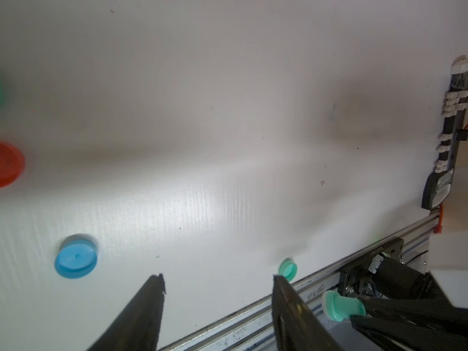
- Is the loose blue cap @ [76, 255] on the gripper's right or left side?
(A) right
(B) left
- (B) left
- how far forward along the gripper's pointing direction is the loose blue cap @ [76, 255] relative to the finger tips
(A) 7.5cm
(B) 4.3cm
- (B) 4.3cm
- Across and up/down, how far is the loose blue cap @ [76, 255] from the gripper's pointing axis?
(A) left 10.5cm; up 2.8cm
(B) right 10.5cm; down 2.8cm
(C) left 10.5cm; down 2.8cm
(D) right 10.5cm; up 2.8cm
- (C) left 10.5cm; down 2.8cm
